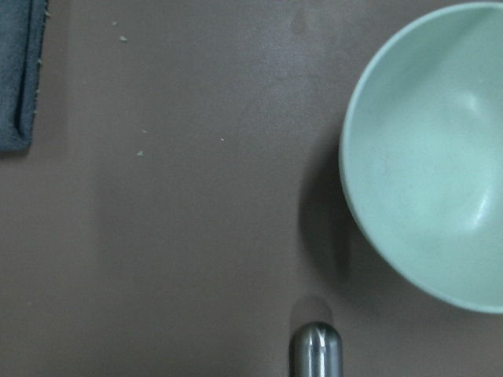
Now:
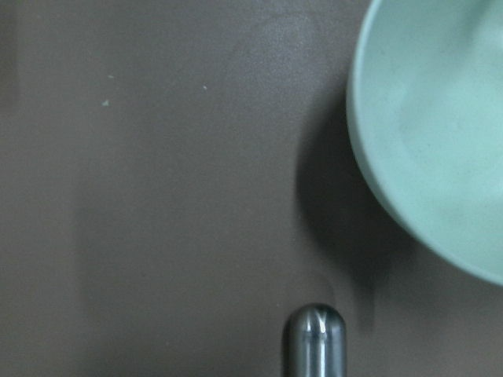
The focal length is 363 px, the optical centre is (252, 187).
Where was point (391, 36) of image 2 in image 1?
[375, 100]
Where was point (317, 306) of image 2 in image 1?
[318, 325]
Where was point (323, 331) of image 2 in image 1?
[322, 346]
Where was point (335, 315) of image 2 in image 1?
[333, 332]
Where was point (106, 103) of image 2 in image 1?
[140, 153]
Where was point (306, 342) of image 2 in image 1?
[309, 355]
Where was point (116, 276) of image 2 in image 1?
[148, 298]
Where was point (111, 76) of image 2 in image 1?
[144, 131]
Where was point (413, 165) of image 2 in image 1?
[397, 203]
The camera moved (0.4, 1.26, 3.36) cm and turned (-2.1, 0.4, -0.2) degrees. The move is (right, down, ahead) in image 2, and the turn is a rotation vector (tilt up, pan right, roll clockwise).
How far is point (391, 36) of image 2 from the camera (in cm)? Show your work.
Same point in image 1: (375, 100)
Lens distortion: small
Corrected for the turn = (375, 100) rotated by (2.1, -0.4, 0.2) degrees = (374, 86)
Disparity in y = 86 - 36 = 50 px
Pixels from centre = 86 - 187 = -101 px
Depth = (focal length * move down - pixels from centre * move ahead) / disparity = (363 * 1.26 - (-101) * 3.36) / 50 = (457.38 - (-339.36)) / 50 = 796.74 / 50 = 15.9 cm
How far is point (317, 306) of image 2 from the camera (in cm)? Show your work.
Same point in image 1: (318, 325)
Lens distortion: small
Corrected for the turn = (318, 325) rotated by (2.1, -0.4, 0.2) degrees = (314, 310)
Disparity in y = 310 - 306 = 4 px, too small to triangulate
Depth ~ 16.1 cm
